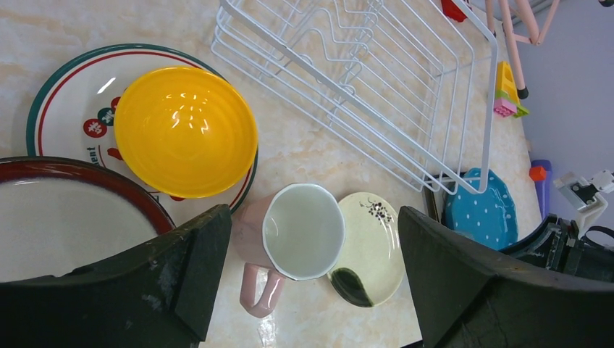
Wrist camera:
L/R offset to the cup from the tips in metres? 0.026m left.
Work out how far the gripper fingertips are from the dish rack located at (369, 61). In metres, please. 0.439m.
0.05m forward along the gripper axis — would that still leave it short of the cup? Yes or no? Yes.
